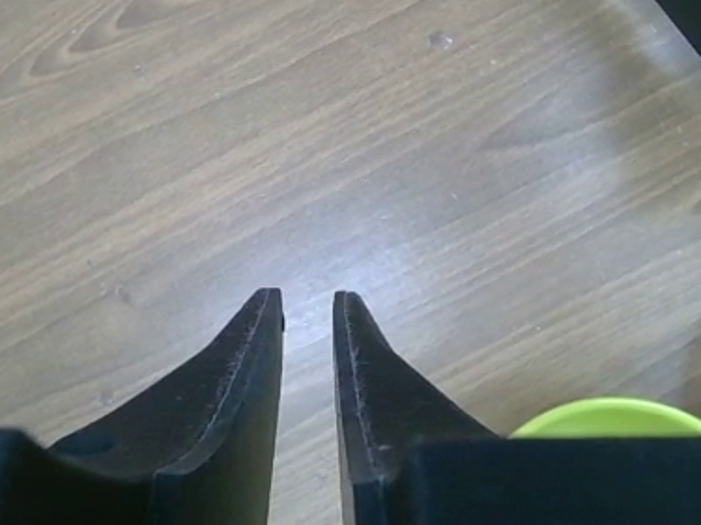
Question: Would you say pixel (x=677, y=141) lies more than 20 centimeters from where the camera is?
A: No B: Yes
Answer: B

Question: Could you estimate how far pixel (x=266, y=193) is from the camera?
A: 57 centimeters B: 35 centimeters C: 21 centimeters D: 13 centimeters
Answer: B

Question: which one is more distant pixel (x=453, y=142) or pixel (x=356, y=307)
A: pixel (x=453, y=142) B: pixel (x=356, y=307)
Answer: A

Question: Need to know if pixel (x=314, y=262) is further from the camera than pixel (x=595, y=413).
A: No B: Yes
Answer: B

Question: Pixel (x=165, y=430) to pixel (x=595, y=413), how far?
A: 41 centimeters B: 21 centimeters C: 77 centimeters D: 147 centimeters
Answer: B

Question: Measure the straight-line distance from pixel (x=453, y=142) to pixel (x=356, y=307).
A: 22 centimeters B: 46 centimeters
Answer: A

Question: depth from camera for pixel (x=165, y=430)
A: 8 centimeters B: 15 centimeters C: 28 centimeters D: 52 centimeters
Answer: A

